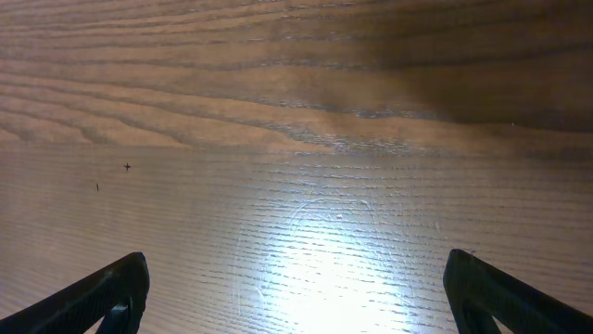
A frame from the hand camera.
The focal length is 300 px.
- point-to-point distance the surface at (273, 16)–the surface at (63, 53): 18.5 cm
- the surface at (571, 171) / the surface at (225, 218) distance: 19.3 cm
- farther of the surface at (276, 306) and the surface at (489, 56): The surface at (276, 306)
- depth to the surface at (63, 53): 24.2 cm
- the surface at (225, 218) depth: 20.7 cm
- the surface at (489, 56) to the surface at (23, 265) dist: 41.4 cm
- range to the surface at (571, 171): 14.1 cm
- the surface at (23, 265) observed depth: 28.8 cm
